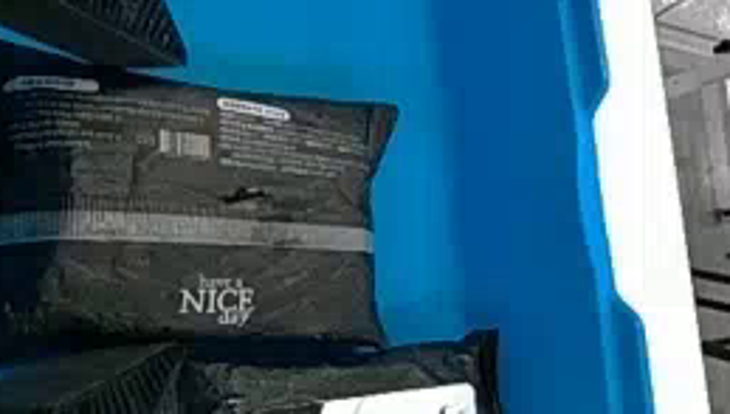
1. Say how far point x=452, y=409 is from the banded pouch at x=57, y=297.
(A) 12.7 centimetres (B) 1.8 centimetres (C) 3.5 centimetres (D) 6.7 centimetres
A
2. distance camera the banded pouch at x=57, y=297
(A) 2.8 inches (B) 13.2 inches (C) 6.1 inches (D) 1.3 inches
C
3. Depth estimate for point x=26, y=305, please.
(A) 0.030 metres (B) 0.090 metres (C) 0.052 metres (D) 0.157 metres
D
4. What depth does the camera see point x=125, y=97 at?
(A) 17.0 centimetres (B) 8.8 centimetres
A
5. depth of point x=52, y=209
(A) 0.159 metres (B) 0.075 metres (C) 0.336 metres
A
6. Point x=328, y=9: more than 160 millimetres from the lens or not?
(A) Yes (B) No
A
